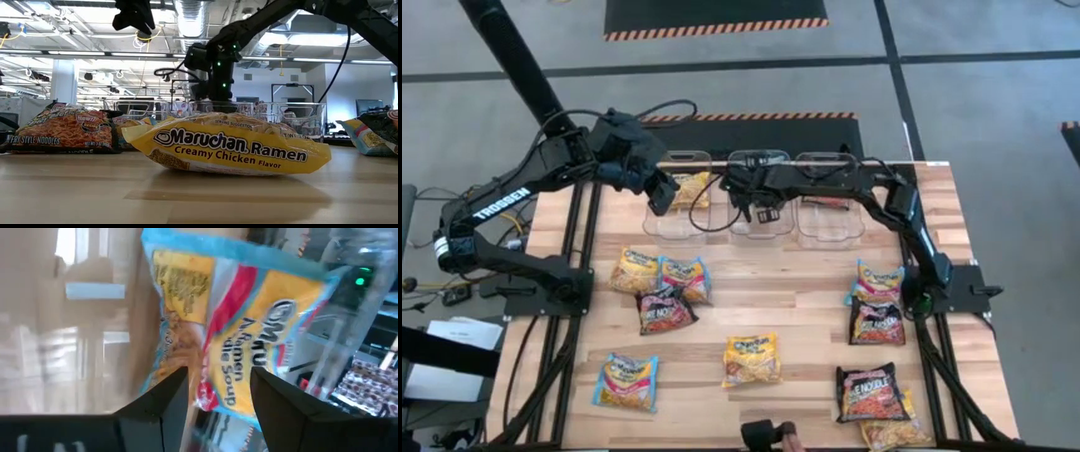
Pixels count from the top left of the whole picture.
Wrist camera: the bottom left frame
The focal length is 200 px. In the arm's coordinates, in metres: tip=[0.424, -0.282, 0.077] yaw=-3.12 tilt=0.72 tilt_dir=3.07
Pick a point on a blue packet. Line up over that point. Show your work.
Blue packet: at (249, 321)
Spot straight below the gripper: (192, 357)
Offset right in the picture ≈ 0.030 m
Offset up in the picture ≈ 0.021 m
Picture right, in the arm's axes = (cos(yaw), sin(yaw)) = (cos(-3.12), sin(-3.12)) = (-1.000, -0.022)
Picture up, in the arm's axes = (-sin(yaw), cos(yaw)) = (0.022, -1.000)
Move = offset right × picture right + offset up × picture up = 0.030 × (-1.000, -0.022) + 0.021 × (0.022, -1.000) = (-0.030, -0.022) m
Goal = tip + move = (0.424, -0.282) + (-0.030, -0.022) = (0.394, -0.304) m
Distance to move = √((-0.030)² + (-0.022)²) = 0.037 m
Lined up before moving (within 0.02 m)? 0.037 ≥ 0.02, so no
